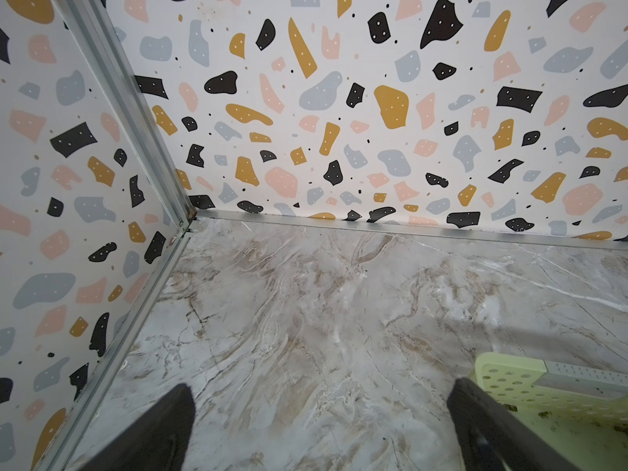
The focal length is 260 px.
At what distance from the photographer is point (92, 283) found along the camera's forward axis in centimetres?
36.3

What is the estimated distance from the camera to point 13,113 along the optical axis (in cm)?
27.2

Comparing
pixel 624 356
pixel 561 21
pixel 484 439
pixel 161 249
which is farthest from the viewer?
pixel 161 249

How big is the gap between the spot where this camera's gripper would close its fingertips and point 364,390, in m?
0.24

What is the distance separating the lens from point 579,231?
45.5 cm

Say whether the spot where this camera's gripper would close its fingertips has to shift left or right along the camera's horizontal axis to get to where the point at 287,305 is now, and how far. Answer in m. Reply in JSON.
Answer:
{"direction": "left", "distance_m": 0.040}

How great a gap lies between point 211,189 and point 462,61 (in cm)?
42.2

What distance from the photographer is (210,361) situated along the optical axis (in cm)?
32.6

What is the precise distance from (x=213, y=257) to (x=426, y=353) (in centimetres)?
33.8

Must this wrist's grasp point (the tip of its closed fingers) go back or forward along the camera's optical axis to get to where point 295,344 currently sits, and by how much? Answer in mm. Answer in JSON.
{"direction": "forward", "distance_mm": 242}

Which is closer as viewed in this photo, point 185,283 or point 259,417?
point 259,417

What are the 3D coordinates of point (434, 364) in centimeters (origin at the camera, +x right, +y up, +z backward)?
(14.8, -14.8, -31.5)

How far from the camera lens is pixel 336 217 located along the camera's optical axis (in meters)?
0.50

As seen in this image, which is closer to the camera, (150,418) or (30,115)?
(150,418)

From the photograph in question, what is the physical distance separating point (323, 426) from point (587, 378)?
25.1 cm

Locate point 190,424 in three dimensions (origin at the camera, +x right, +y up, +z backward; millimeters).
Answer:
(-42, -61, -91)

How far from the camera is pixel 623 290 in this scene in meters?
0.37

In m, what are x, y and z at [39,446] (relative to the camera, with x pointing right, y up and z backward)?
(-0.315, -0.226, -0.308)

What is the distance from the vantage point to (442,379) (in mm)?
303

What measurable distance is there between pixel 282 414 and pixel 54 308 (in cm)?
29.2

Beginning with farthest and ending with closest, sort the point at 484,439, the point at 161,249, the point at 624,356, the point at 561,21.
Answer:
1. the point at 161,249
2. the point at 624,356
3. the point at 561,21
4. the point at 484,439

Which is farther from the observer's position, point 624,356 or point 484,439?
point 624,356

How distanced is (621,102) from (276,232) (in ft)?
1.62

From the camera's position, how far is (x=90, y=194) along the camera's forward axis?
13.88 inches

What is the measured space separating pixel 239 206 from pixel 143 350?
265 millimetres

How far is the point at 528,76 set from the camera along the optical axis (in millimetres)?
312

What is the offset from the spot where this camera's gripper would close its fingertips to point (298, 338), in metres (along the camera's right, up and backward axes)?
(-0.024, -0.074, -0.247)
